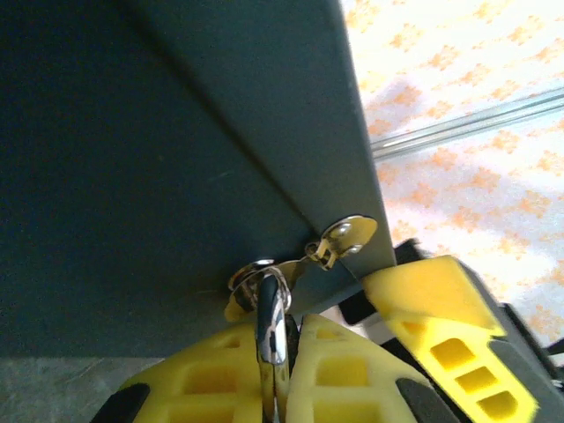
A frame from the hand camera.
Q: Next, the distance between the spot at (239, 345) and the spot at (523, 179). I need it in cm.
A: 80cm.
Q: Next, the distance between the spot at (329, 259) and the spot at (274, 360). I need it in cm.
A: 4cm.
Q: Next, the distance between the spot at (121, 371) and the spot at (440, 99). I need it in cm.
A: 73cm.
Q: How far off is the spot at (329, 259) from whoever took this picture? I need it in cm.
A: 10cm.
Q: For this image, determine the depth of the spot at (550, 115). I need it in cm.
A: 71cm.
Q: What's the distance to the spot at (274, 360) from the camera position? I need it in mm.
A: 62mm.
